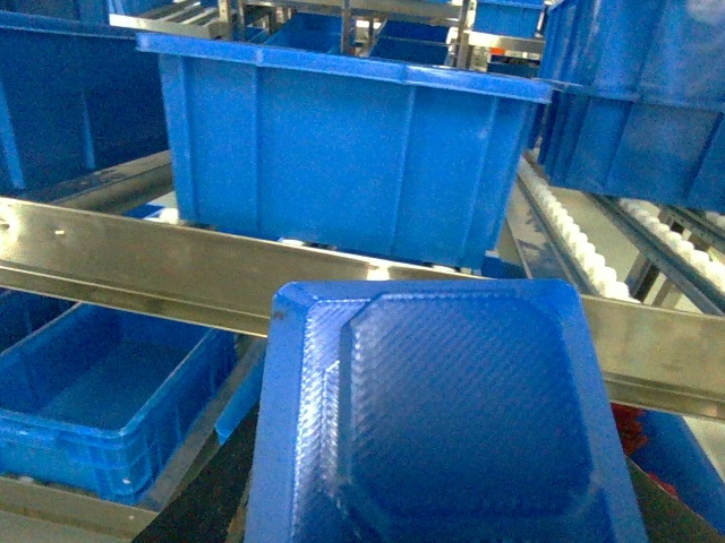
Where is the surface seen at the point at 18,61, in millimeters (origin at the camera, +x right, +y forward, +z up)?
(-327, 422, 206)

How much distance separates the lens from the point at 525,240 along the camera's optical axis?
452mm

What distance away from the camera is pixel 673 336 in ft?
1.193

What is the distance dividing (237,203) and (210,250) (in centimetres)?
6.3

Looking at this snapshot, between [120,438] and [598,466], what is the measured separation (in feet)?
2.469

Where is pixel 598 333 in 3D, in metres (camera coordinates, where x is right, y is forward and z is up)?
(0.184, 0.371, -0.041)

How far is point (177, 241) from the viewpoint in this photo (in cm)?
38.5

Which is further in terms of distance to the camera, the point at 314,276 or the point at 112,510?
the point at 112,510

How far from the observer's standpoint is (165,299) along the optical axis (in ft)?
1.376

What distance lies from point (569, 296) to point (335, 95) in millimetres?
338

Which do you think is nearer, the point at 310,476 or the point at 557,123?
the point at 310,476

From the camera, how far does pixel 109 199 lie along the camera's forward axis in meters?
0.479

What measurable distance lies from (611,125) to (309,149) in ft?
1.906

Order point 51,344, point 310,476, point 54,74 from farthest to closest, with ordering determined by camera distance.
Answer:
point 51,344 → point 54,74 → point 310,476

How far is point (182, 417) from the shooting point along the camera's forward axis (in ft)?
2.737

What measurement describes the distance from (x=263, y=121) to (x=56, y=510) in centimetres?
76.8

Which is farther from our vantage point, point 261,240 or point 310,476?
point 261,240

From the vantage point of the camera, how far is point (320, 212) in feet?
1.362

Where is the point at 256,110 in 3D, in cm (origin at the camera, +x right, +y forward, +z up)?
(-9.6, 37.7, 14.3)

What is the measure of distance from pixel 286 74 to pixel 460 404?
14.17 inches

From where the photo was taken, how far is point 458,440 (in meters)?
0.063

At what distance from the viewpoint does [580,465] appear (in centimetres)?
6.1

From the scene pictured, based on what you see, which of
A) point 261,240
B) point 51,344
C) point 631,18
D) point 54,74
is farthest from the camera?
point 51,344
